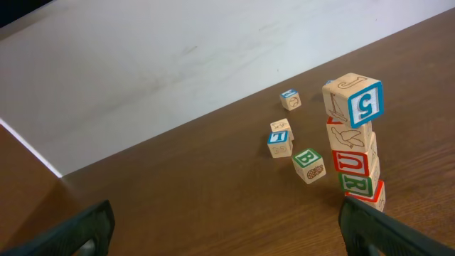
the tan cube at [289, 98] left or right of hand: right
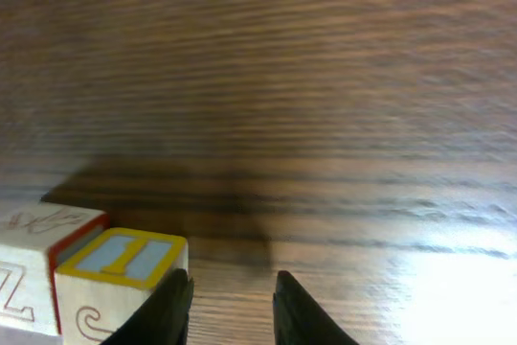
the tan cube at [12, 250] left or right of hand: left
